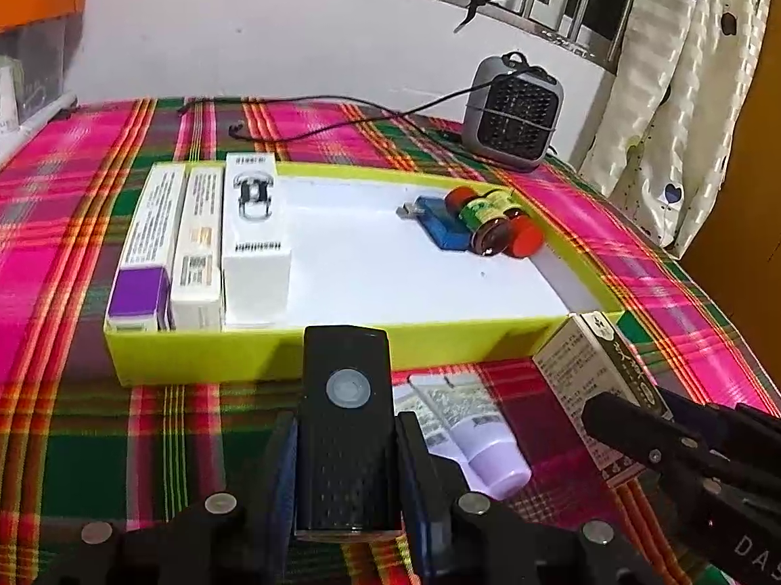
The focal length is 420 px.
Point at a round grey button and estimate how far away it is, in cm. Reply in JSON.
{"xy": [349, 388], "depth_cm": 12.1}
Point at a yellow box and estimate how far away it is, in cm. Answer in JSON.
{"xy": [248, 354], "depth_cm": 16.2}
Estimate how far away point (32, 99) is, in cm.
38.9
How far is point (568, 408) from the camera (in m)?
0.16
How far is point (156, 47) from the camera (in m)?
0.51
